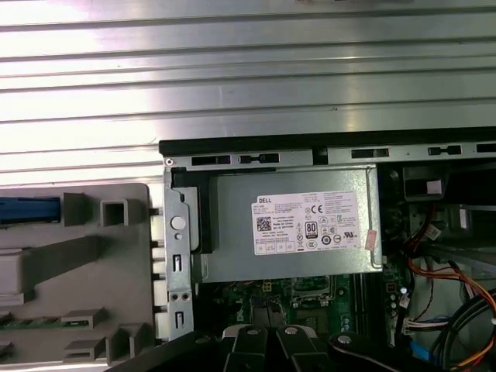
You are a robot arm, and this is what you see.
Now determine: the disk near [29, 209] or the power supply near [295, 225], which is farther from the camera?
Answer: The disk.
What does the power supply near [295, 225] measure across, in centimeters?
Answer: ~7.8 centimeters.
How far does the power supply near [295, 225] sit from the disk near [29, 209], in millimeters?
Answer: ~249 millimeters.
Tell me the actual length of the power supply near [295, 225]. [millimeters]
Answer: ~121 millimeters.
